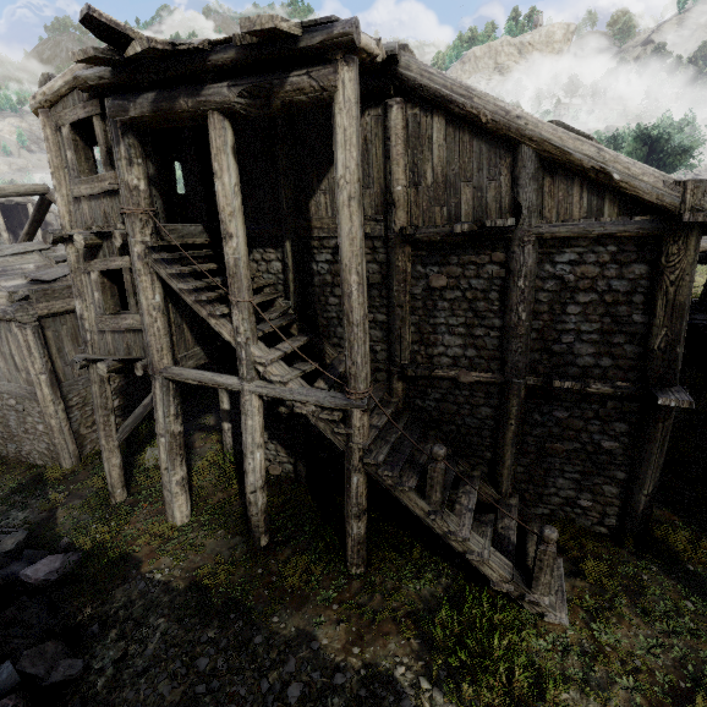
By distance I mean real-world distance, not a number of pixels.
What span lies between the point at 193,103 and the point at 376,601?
9.36 metres

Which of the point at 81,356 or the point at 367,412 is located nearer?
the point at 367,412

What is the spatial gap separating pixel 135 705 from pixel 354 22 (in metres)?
10.6

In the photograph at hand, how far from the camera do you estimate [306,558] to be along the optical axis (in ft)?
27.1

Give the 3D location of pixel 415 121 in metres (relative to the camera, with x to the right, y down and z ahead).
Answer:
(1.16, -4.33, 7.38)

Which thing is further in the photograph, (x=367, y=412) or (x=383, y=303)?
(x=383, y=303)

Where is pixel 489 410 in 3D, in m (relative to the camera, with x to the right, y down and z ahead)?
(2.92, 1.22, 8.32)

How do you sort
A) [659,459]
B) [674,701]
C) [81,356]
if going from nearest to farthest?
[674,701], [659,459], [81,356]

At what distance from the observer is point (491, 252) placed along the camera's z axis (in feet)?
24.8

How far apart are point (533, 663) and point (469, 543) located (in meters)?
1.89

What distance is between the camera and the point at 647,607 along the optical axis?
21.8ft

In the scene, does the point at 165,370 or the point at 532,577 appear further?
the point at 165,370

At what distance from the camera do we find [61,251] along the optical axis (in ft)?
44.2

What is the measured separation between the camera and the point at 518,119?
6.72 meters

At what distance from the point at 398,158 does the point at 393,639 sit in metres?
8.76

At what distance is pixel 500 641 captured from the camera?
585cm

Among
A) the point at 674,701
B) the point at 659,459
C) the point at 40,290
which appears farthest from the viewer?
the point at 40,290

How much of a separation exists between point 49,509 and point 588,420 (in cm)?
1364

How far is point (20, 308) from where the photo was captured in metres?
11.2

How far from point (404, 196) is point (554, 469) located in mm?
6415

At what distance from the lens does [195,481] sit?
36.0ft

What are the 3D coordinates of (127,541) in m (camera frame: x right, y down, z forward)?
(-5.41, 4.51, 9.35)

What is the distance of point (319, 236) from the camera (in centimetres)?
873
